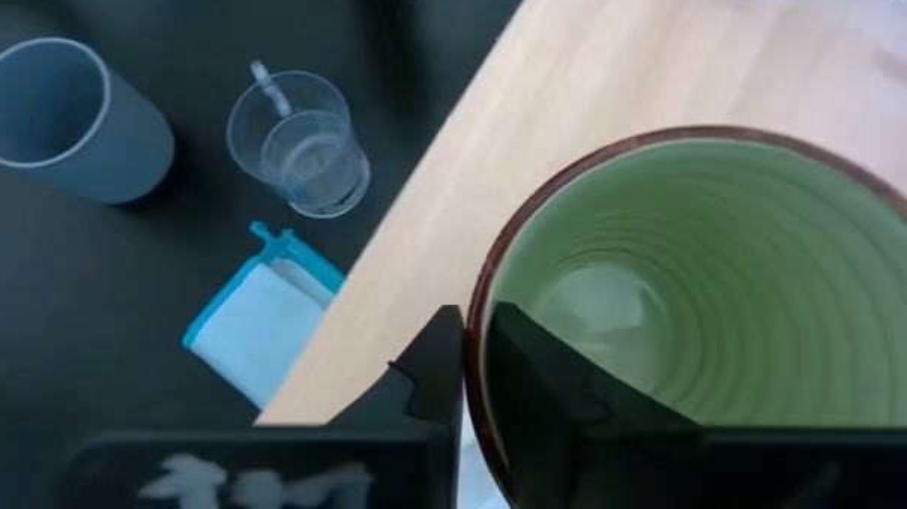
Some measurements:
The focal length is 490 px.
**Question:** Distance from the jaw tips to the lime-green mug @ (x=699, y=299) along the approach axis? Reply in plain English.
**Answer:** It's 3.0 centimetres.

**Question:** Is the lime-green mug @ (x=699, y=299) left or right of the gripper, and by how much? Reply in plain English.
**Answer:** 6.8 centimetres right, approximately.

